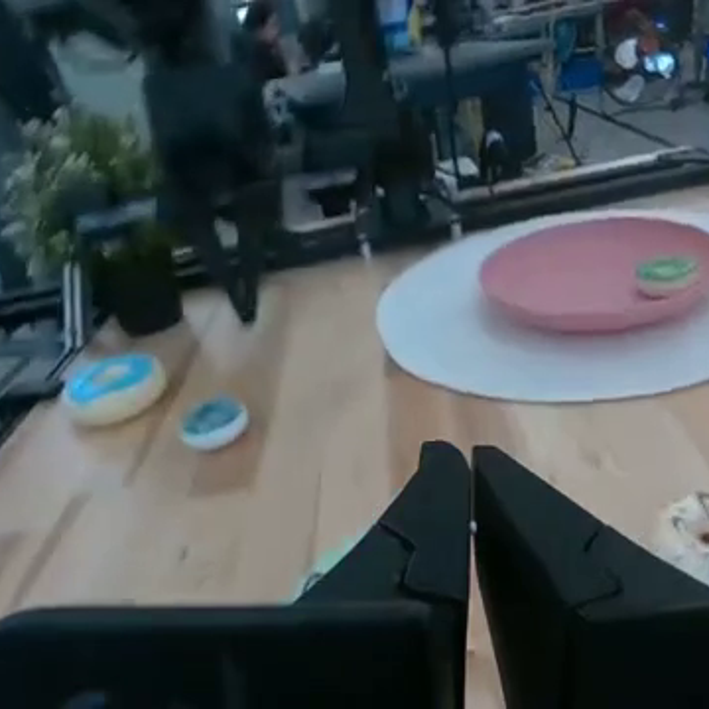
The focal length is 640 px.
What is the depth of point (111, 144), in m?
0.566
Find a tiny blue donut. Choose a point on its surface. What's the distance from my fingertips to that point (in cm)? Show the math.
Where the fingertips would meet: at (467, 467), depth ≈ 10.9 cm
Tiny blue donut: at (213, 426), depth ≈ 44.9 cm
Ahead = object depth − fingertip depth = 44.9 − 10.9 = 34.0 cm
Right of the fingertips ≈ -14.5 cm
Down from the fingertips ≈ 2.9 cm
Total distance = √(ahead² + right² + down²) = √(34.0² + (-14.5)² + 2.9²) = 37.1 cm
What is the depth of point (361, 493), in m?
0.379
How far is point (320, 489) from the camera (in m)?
0.390
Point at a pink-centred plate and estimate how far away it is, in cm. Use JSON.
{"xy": [558, 274], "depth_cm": 56.6}
